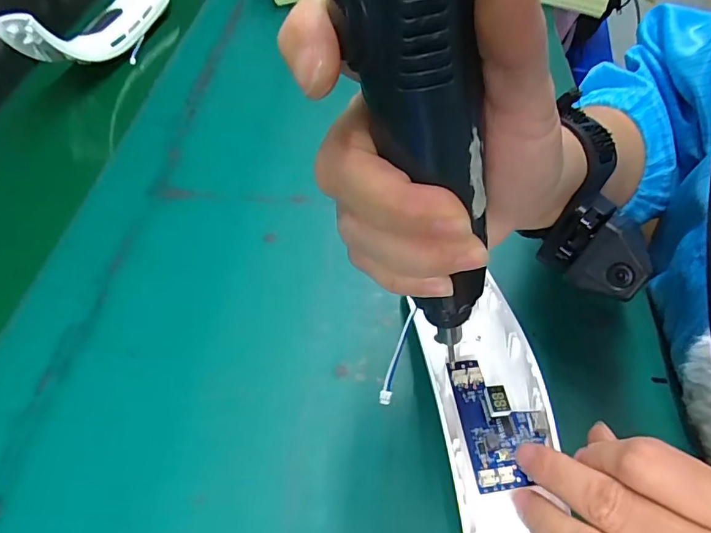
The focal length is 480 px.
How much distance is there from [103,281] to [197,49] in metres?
0.26

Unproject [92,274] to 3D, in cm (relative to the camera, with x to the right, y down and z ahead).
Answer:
(-16.9, 0.5, 33.1)

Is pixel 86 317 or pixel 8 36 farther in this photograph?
pixel 8 36

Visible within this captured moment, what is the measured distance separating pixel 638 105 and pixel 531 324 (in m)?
0.14

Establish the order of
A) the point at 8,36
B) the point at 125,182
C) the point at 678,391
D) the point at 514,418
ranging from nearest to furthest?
the point at 514,418 < the point at 678,391 < the point at 125,182 < the point at 8,36

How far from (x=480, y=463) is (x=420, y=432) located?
5.4cm

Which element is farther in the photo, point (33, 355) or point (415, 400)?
point (33, 355)

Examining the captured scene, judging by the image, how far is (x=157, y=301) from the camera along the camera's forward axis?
1.038ft

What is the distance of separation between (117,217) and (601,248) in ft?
1.04

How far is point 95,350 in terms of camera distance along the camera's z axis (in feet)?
0.97

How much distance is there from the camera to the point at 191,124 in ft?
1.37

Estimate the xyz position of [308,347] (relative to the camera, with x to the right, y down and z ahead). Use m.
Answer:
(-0.027, 0.048, 0.288)

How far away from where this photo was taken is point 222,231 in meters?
0.35

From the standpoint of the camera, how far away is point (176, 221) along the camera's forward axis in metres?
0.35

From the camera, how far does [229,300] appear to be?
12.42 inches

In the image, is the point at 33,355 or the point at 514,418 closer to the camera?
the point at 514,418

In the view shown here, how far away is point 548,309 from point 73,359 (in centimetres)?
27.7

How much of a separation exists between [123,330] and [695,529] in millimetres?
294

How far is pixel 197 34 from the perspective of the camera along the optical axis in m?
0.49

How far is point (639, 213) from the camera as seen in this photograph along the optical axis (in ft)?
0.94

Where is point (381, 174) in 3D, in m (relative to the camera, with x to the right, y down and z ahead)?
(0.008, -0.026, 0.136)

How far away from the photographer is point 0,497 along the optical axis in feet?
0.81

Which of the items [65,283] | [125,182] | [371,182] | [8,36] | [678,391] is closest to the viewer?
[371,182]
